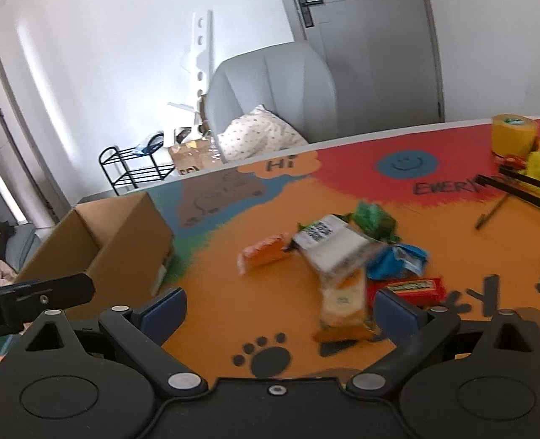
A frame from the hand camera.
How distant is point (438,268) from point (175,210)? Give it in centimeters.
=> 42.4 cm.
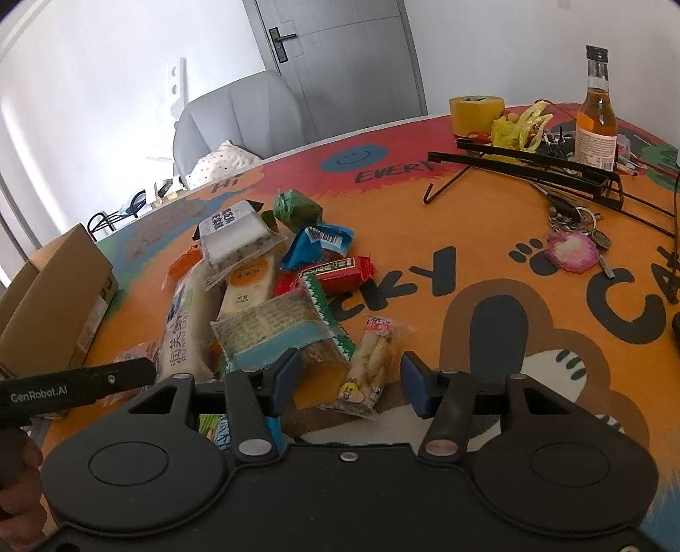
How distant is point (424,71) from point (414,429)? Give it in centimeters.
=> 194.0 cm.
